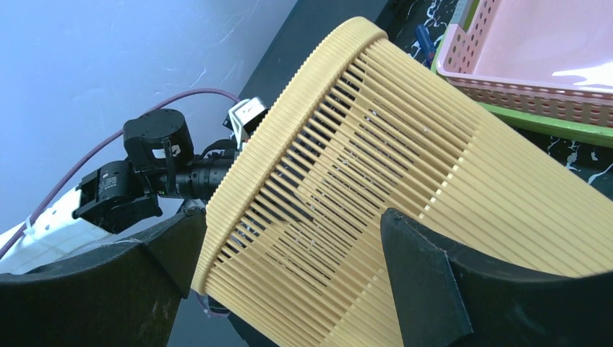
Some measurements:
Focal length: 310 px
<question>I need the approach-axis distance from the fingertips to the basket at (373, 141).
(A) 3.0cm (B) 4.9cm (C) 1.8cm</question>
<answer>(A)</answer>
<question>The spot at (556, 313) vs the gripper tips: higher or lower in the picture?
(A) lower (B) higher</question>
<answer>(A)</answer>
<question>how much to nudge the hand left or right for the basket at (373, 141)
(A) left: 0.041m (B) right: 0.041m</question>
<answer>(B)</answer>
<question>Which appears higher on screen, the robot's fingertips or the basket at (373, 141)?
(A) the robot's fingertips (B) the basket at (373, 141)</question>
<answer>(B)</answer>
